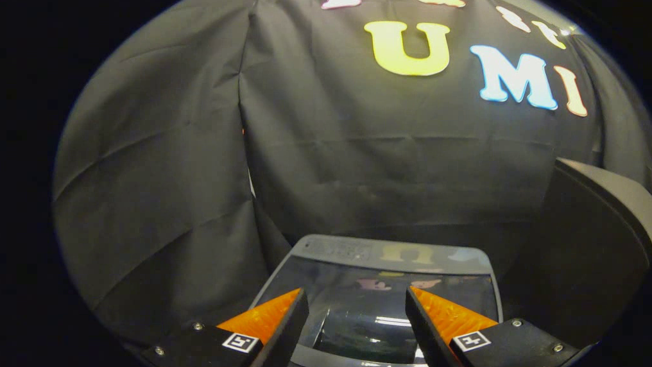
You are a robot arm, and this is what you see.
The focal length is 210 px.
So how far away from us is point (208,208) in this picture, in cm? Roughly 58.4 centimetres from the viewpoint.
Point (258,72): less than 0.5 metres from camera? No
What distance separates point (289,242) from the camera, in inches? About 32.4 inches.
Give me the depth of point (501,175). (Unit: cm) That's 59.5 centimetres.
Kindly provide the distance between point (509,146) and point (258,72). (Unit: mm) It's about 969 millimetres.
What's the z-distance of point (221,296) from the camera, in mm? I'd estimate 556 millimetres.
